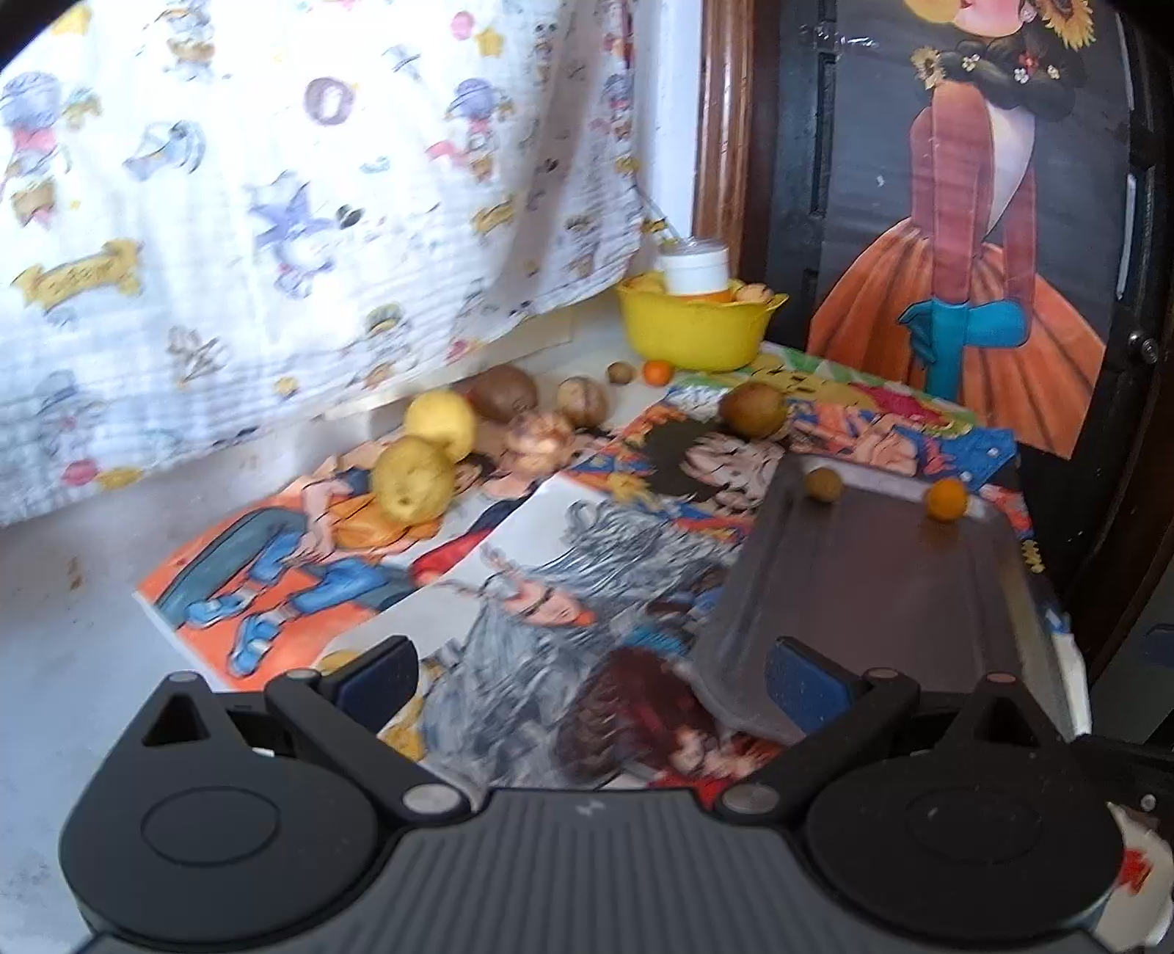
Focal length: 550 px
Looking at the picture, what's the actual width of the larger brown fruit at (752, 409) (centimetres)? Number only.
5.9
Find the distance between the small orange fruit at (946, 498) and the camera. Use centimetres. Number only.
36.0
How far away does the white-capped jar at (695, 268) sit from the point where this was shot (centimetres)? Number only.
58.0
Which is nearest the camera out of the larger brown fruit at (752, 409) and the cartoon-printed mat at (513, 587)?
cartoon-printed mat
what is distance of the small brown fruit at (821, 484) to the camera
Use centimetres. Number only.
38.5
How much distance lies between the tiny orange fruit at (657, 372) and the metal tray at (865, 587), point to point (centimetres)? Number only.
36.3
